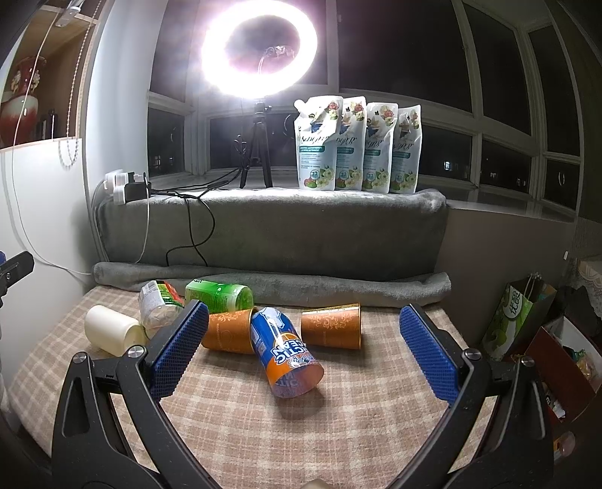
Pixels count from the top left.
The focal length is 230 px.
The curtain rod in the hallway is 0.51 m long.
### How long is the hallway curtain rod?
The hallway curtain rod is 0.51 m long.

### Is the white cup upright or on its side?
On its side.

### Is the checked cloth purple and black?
No, it's beige and pinkish-brown.

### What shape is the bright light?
A ring.

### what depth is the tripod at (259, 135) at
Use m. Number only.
0.469

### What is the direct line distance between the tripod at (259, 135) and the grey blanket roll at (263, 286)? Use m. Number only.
0.320

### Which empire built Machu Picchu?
Machu Picchu was built by the Inca Empire.

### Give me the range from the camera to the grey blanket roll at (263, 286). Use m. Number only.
0.419

